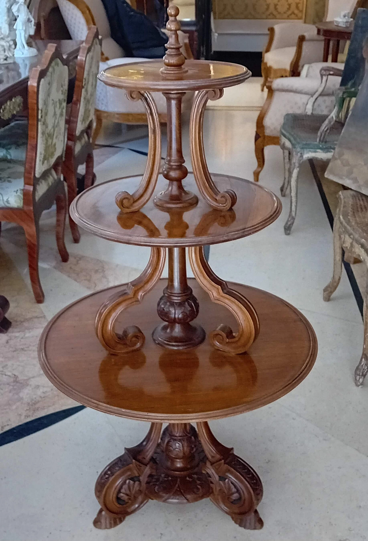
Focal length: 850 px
**Question:** How far off is the round wooden tabletop located at x=177, y=369 from whoever took this picture? Answer in centimetres. Just the number.
**Answer:** 186

**Question:** Length of the round wooden tabletop located at x=177, y=369 (longest side)? Answer in centimetres. Just the number.
**Answer:** 60

